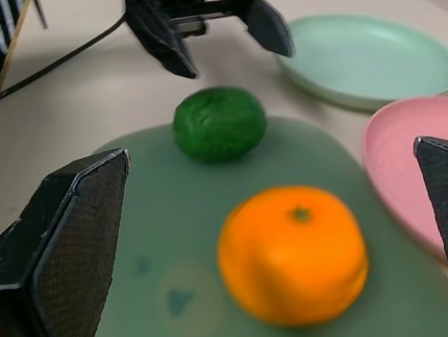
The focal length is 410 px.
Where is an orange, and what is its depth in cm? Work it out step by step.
Pixel: (292, 243)
Endpoints: (220, 270), (364, 241)
Size in pixels = sqrt((364 - 220)^2 + (270 - 241)^2) = 147 px
Real size ≈ 7.0 cm
Distance = focal length * real size / size in pixels = 410 * 7.0 / 147 = 19.5 cm
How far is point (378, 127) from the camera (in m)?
0.34
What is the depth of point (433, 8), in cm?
63.6
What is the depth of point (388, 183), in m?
0.29
